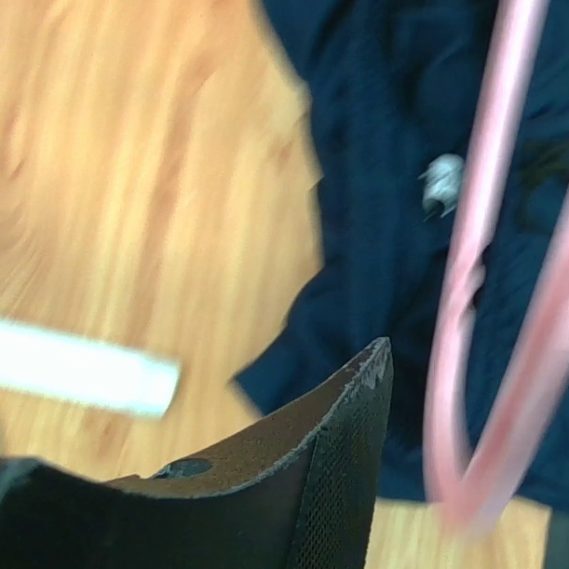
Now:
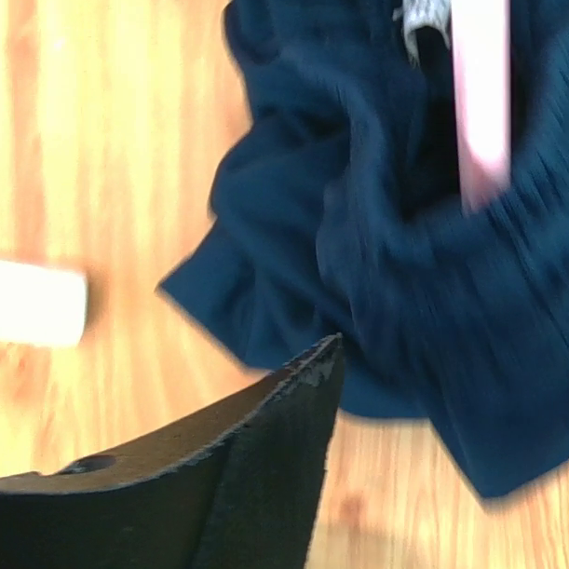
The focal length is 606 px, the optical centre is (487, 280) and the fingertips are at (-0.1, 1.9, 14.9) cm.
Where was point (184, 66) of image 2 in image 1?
[274, 222]
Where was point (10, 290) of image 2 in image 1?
[114, 367]
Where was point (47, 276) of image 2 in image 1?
[144, 361]
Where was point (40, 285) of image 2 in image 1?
[137, 366]
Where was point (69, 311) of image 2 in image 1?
[161, 390]
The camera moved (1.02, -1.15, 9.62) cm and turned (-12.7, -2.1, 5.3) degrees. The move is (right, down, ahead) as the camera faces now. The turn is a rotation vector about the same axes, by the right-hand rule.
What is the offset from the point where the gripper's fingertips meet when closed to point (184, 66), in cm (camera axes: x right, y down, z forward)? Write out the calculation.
In image 1: (274, 222)
Lens distortion: small
With the camera's turn undone = (274, 222) rotated by (12.7, 2.1, -5.3) degrees = (279, 103)
Disparity in x = 279 - 184 = 95 px
Pixels from centre = 279 - 487 = -208 px
Depth = (focal length * move right - pixels from centre * move ahead) / disparity = (606 * 1.02 - (-208) * 9.62) / 95 = (618.12 - (-2000.96)) / 95 = 2619.08 / 95 = 27.6 cm
Right of the camera = (x - centre x) * depth / focal length = (184 - 487) * 27.6 / 606 = -13.8 cm
Down from the camera = (y - centre y) * depth / focal length = (66 - 280) * 27.6 / 606 = -9.7 cm
Offset = (right, down, depth) - fingertips = (-13.8, -9.7, 27.6) - (-0.1, 1.9, 14.9) = (-13.7, -11.6, 12.7) cm
Between the fingers? no
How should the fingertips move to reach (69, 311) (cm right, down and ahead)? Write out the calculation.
In image 1: (161, 390)
Lens distortion: small
With the camera's turn undone = (161, 390) rotated by (12.7, 2.1, -5.3) degrees = (200, 281)
Disparity in x = 200 - 69 = 131 px
Pixels from centre = 200 - 487 = -287 px
Depth = (focal length * move right - pixels from centre * move ahead) / disparity = (606 * 1.02 - (-287) * 9.62) / 131 = (618.12 - (-2760.94)) / 131 = 3379.06 / 131 = 25.8 cm
Right of the camera ≈ -18.0 cm
Down from the camera ≈ 1.3 cm
Offset = (right, down, depth) - fingertips = (-18.0, 1.3, 25.8) - (-0.1, 1.9, 14.9) = (-17.9, -0.6, 10.9) cm
Between the fingers? no
